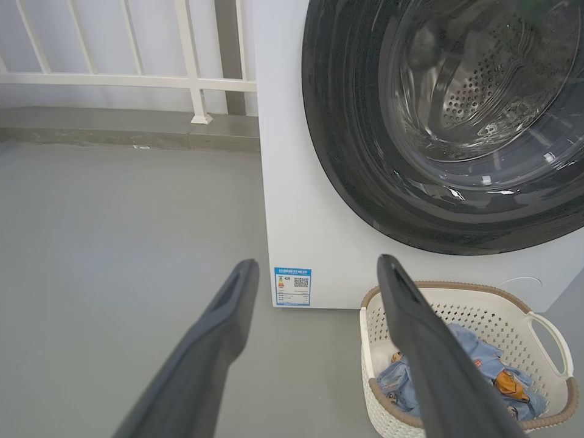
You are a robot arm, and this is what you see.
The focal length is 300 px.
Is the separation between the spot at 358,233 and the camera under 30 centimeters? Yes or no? No.
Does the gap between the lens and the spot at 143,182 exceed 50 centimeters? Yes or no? Yes.
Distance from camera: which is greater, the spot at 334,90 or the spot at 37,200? The spot at 37,200.
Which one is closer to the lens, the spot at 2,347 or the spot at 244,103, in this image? The spot at 2,347.
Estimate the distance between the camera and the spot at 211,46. 96.3 centimeters.
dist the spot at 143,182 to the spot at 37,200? 25.7 centimeters.
